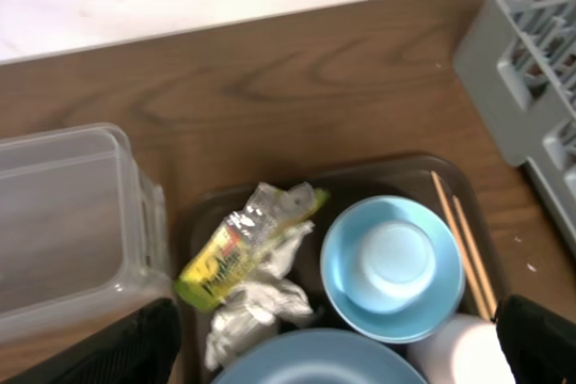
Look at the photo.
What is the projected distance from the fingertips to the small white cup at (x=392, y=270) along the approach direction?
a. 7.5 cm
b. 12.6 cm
b.
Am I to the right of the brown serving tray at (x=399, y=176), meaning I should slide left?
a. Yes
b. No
b.
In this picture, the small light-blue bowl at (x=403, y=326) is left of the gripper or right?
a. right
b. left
a.
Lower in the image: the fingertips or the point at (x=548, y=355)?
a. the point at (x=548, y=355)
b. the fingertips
a.
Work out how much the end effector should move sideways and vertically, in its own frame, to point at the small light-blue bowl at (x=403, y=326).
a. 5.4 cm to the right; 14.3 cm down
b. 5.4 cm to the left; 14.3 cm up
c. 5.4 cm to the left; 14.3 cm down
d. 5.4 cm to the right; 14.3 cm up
a.
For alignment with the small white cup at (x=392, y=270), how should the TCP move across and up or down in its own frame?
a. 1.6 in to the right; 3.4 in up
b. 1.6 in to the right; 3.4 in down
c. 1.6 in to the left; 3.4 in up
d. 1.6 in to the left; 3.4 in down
b.
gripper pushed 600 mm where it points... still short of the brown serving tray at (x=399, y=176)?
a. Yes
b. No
b.
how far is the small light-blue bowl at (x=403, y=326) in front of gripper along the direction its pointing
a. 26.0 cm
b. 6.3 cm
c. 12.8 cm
c.
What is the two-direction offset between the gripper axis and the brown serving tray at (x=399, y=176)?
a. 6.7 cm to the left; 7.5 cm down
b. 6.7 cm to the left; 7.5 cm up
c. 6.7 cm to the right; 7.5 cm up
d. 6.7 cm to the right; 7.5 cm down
d.
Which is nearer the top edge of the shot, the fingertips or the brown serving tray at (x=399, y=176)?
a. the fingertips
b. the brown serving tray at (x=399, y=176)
b.
